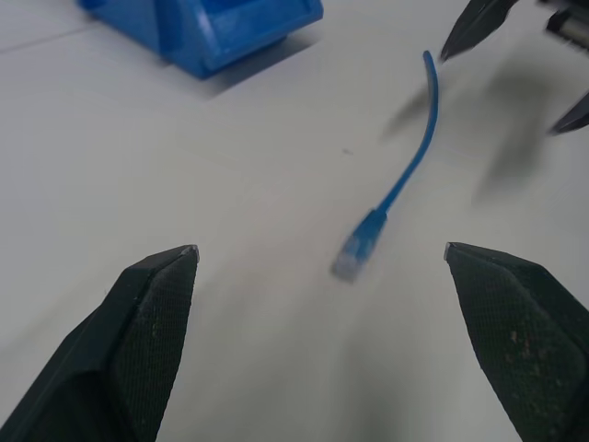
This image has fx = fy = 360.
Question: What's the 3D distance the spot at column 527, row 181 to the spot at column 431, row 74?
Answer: approx. 4.8 in

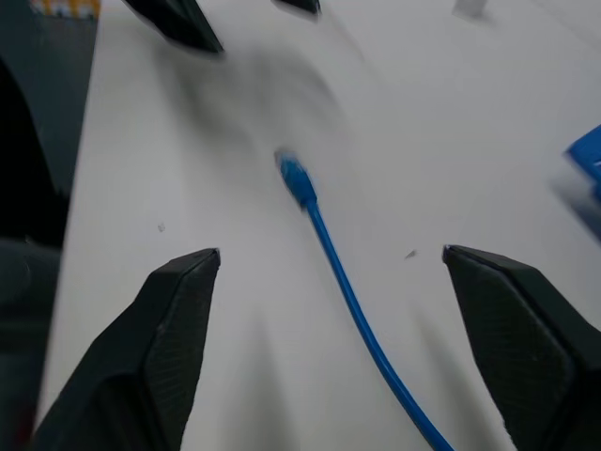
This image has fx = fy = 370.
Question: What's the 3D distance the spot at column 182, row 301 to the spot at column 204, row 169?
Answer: approx. 5.6 in

